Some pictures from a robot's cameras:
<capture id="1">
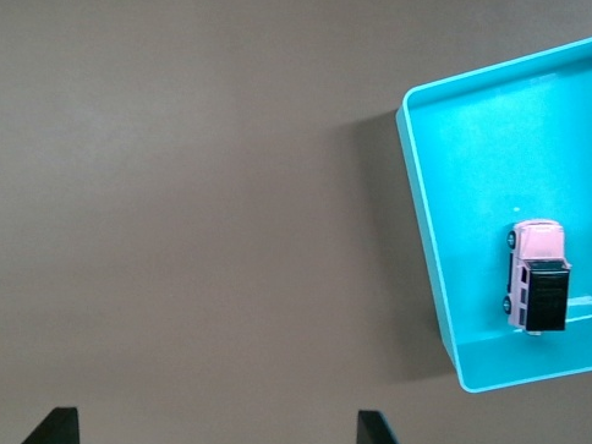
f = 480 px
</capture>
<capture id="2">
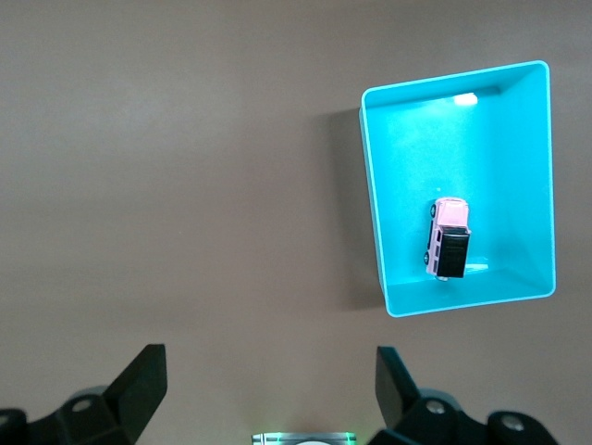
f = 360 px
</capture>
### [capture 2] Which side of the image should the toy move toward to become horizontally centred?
left

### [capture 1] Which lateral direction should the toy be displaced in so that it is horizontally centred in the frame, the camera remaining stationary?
left

